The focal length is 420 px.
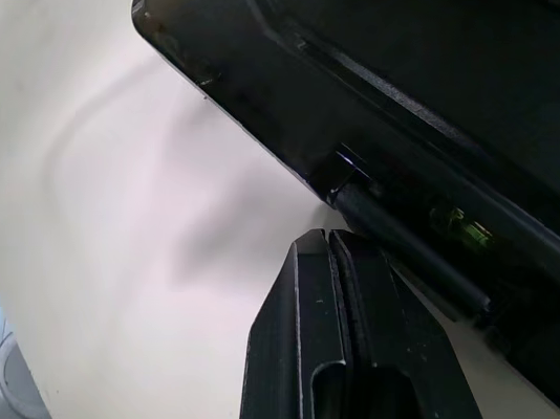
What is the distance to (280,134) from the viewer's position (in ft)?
0.288

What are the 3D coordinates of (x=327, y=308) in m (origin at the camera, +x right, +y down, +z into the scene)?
(0.008, 0.015, 0.065)

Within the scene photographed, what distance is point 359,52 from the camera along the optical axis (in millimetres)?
88

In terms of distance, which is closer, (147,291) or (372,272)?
(372,272)

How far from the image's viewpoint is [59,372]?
0.131m

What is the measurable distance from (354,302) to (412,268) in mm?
17

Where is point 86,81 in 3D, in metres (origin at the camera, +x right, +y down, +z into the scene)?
(-0.075, -0.050, 0.157)

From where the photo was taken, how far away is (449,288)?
7.4cm

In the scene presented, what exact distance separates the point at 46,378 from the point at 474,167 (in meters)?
0.140

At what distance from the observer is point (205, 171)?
130 millimetres

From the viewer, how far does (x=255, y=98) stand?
0.299ft

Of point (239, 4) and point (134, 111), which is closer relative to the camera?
point (239, 4)

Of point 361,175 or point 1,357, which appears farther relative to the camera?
point 1,357

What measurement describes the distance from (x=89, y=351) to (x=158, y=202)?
0.172 ft

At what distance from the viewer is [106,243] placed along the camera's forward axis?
0.137 metres

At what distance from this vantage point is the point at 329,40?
0.090 m

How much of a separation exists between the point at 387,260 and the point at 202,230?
6.4 centimetres

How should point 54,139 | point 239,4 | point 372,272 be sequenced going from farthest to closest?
point 54,139
point 239,4
point 372,272

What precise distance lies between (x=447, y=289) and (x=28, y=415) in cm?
27.5

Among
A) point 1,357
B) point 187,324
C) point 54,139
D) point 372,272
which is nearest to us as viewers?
point 372,272

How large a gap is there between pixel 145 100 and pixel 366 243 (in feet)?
0.336

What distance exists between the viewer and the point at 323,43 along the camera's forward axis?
0.296 ft

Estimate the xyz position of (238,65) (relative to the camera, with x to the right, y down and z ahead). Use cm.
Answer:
(-0.9, -3.3, 9.4)
